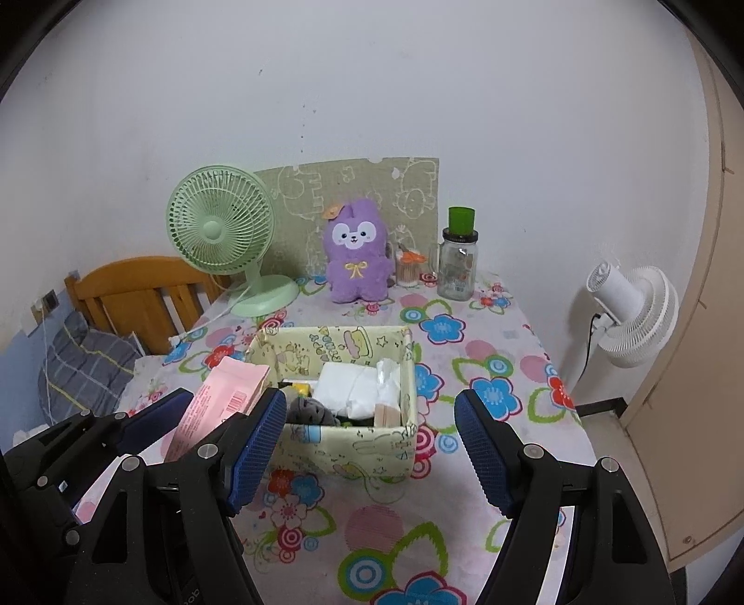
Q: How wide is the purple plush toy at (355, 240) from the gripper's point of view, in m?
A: around 0.121 m
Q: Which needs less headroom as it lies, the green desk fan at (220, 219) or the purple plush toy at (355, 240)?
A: the purple plush toy
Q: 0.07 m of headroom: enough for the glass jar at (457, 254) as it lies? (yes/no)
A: no
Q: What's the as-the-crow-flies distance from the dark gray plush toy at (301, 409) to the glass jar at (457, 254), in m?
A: around 0.409 m
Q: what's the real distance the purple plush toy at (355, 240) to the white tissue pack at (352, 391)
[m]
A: around 0.346 m
